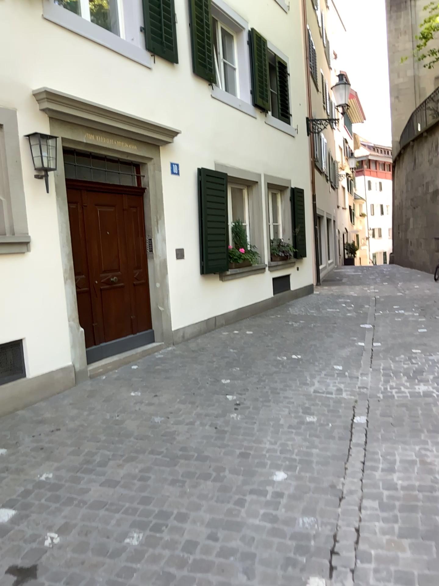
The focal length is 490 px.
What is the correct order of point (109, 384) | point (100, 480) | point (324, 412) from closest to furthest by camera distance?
point (100, 480) < point (324, 412) < point (109, 384)

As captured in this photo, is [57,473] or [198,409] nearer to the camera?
[57,473]

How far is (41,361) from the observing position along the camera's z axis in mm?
4523

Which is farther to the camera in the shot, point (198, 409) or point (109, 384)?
point (109, 384)

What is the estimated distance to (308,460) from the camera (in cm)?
317

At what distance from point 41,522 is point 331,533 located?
1.51 meters

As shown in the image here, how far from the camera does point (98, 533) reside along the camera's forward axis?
2.46m

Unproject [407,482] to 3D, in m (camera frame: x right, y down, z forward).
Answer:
(1.08, 1.11, 2.81)

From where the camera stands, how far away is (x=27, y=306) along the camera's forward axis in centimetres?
440

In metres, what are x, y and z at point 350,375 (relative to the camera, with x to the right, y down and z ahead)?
(1.30, 0.84, 4.89)

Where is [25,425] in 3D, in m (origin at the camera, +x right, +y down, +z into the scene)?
(-1.54, 1.06, 3.86)

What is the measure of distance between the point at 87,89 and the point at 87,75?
147 millimetres

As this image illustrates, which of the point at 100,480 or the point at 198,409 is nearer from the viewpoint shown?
the point at 100,480

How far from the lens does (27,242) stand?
4355 mm

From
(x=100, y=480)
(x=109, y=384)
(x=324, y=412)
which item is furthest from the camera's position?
(x=109, y=384)

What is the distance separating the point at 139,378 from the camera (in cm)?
498

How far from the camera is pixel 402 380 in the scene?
465 cm

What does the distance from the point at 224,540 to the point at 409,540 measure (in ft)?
2.89

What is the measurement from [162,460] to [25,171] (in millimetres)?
2804

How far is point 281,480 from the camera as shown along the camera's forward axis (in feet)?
9.57

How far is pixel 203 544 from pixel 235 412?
1710mm

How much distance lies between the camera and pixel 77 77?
4734 millimetres

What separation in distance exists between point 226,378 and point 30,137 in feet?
9.60
